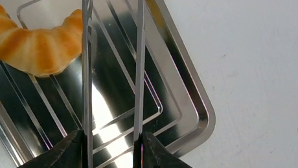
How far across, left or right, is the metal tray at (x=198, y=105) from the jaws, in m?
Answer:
Right 0.113 metres
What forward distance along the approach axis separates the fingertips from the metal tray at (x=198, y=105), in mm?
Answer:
147 millimetres
